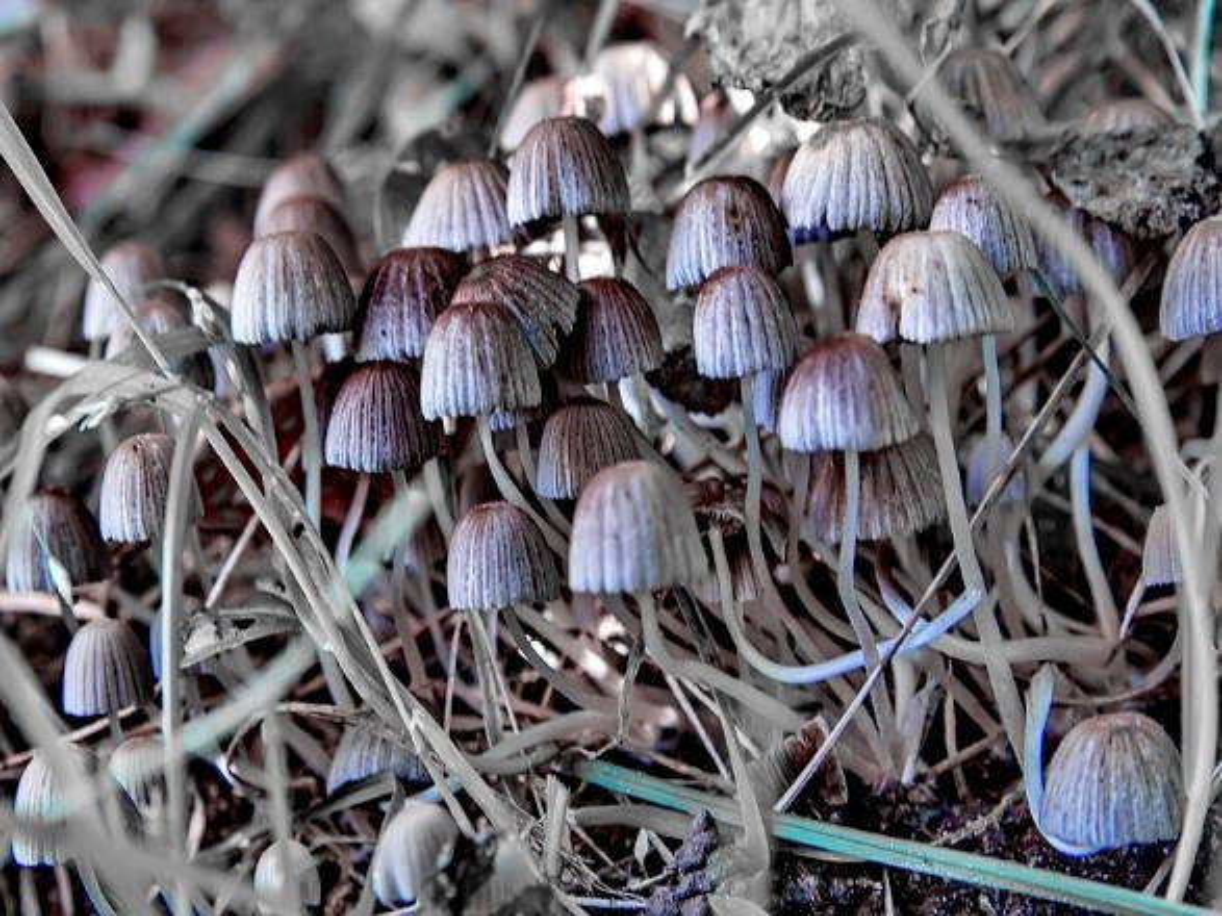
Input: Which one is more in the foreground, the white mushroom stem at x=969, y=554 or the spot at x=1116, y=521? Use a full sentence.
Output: Of the white mushroom stem at x=969, y=554 and the spot at x=1116, y=521, the shallower in depth is the white mushroom stem at x=969, y=554.
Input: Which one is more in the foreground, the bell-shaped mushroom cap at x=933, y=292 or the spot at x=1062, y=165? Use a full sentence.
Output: Of the bell-shaped mushroom cap at x=933, y=292 and the spot at x=1062, y=165, the shallower in depth is the bell-shaped mushroom cap at x=933, y=292.
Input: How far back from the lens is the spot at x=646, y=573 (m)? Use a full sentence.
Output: The estimated depth of the spot at x=646, y=573 from the camera is 0.179 m.
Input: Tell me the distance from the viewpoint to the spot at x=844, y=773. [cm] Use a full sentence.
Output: From the lens, the spot at x=844, y=773 is about 20.8 cm away.
